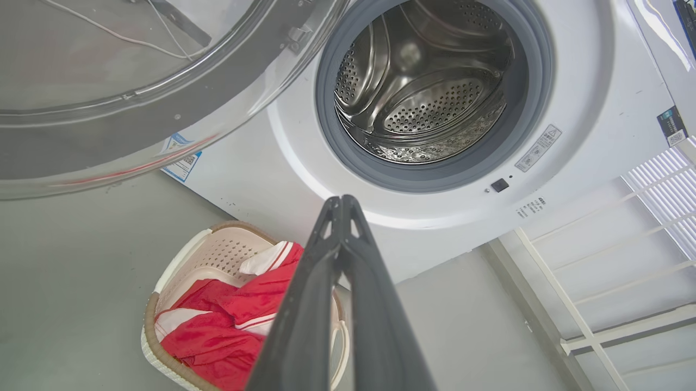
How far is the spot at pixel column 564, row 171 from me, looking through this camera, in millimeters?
418 millimeters
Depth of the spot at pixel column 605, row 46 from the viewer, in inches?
12.5 inches
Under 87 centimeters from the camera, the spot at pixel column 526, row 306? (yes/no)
no
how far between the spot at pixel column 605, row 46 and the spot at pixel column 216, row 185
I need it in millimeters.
671 millimeters
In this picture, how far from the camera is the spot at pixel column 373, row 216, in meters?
0.553 meters
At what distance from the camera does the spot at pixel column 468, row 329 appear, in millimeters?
1056 millimeters
